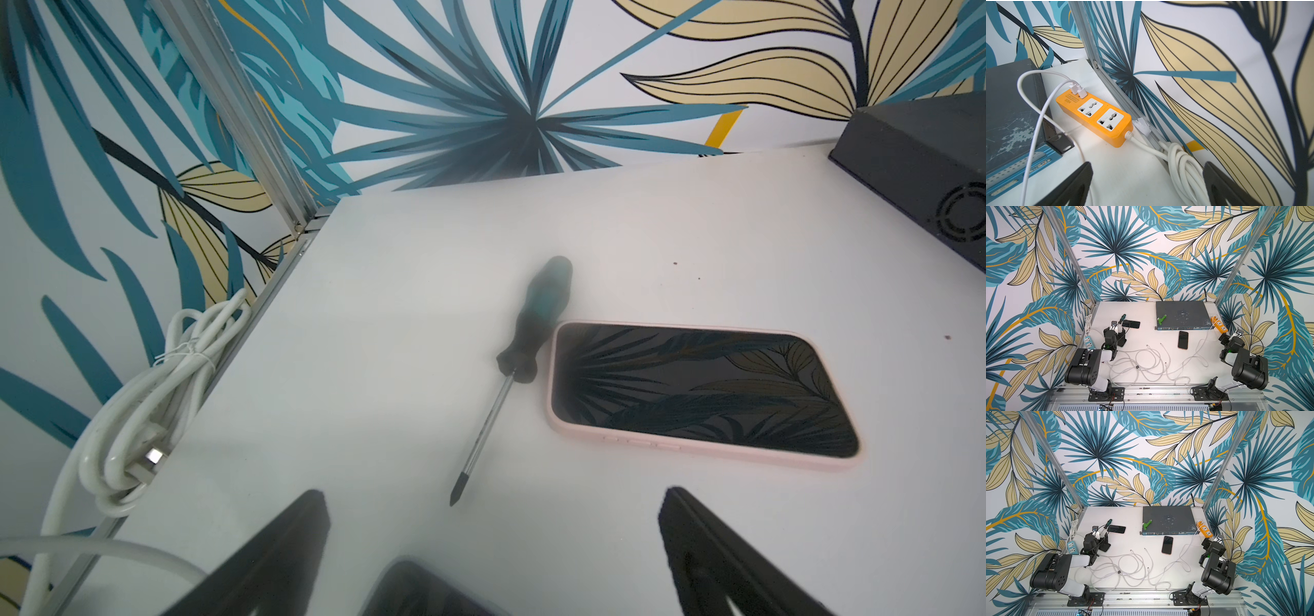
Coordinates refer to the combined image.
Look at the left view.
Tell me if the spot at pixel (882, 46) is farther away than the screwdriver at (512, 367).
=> yes
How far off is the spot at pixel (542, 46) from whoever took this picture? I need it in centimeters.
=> Depth: 33.8 centimeters.
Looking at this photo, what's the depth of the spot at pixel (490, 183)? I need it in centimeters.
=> 40.7 centimeters, roughly.
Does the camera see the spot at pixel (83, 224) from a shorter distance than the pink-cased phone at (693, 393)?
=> no
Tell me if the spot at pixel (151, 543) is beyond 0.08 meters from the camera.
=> yes
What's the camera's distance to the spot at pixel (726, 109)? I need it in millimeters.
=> About 364 millimeters.
